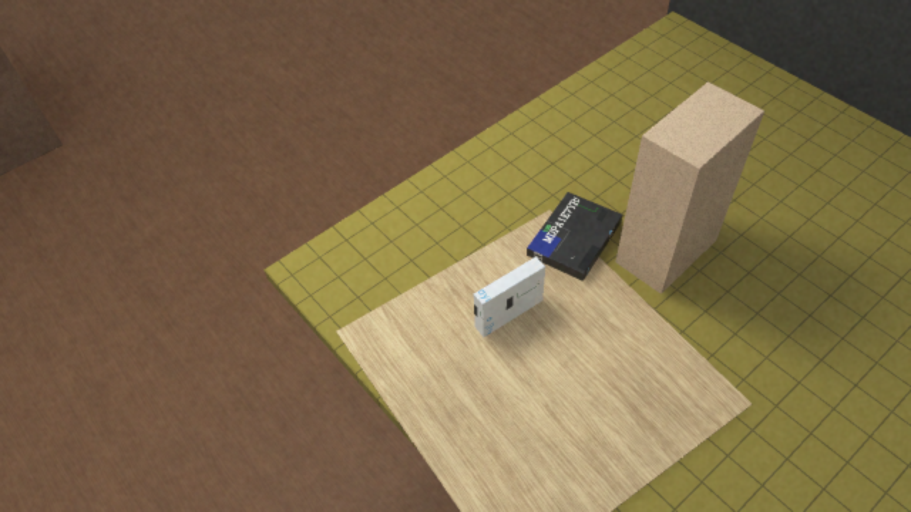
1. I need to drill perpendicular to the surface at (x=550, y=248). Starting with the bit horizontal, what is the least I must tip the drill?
Around 89°.
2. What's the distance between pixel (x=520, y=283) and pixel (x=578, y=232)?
Around 16.1 centimetres.
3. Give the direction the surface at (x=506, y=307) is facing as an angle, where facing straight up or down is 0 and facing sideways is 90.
Around 90°.
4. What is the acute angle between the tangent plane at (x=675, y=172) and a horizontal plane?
Around 90°.
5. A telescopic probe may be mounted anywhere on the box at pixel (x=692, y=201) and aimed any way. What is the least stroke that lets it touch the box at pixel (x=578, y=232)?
Around 2.3 centimetres.
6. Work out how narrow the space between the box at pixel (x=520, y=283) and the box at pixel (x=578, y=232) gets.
Around 4.8 centimetres.
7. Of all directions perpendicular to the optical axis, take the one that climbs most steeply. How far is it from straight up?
Around 52°.
